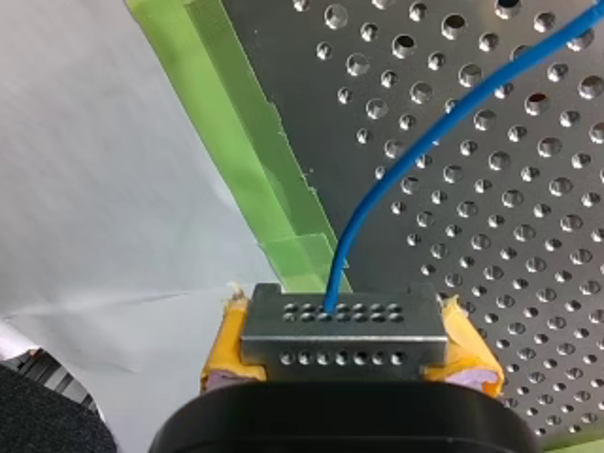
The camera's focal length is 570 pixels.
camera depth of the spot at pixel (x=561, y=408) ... 32.3 cm
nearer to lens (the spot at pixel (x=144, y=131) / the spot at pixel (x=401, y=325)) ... the spot at pixel (x=401, y=325)
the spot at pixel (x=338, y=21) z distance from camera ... 22.4 cm
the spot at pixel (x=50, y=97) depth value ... 29.4 cm
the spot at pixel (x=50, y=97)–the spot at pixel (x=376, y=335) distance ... 24.9 cm
